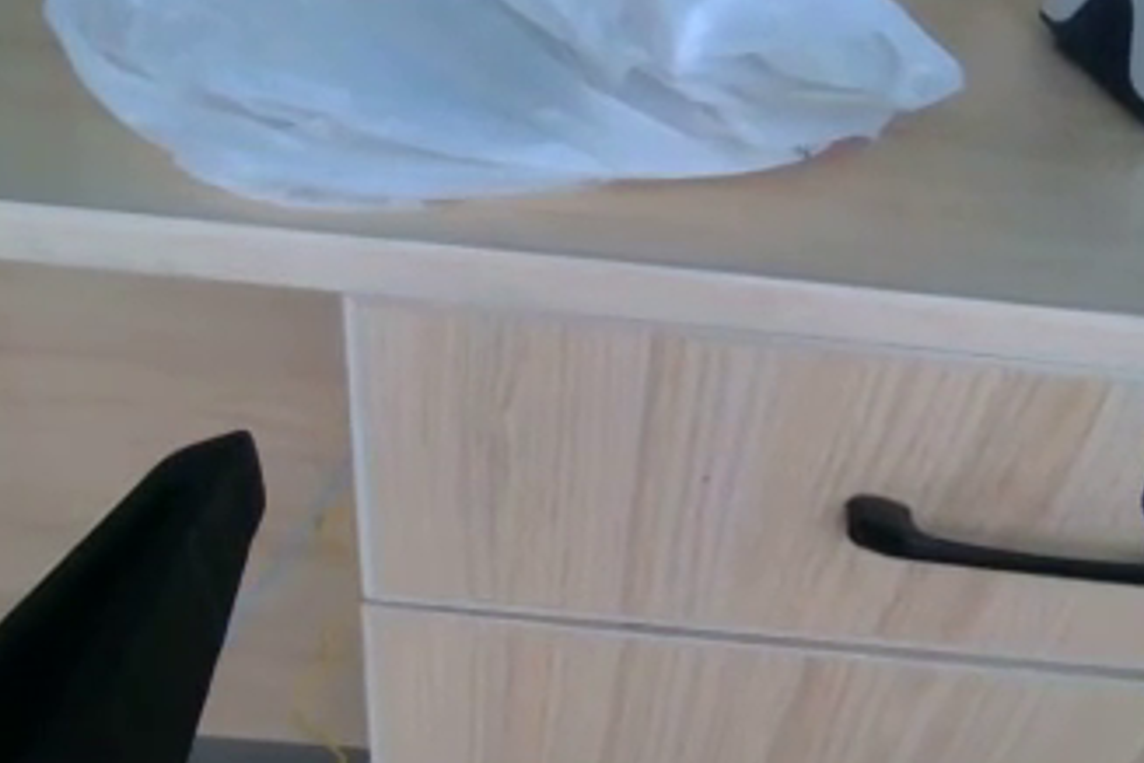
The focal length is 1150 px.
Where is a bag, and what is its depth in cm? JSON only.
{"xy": [460, 22], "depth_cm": 27.7}
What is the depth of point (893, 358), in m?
0.318
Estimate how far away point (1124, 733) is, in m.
0.440
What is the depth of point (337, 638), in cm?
113.8
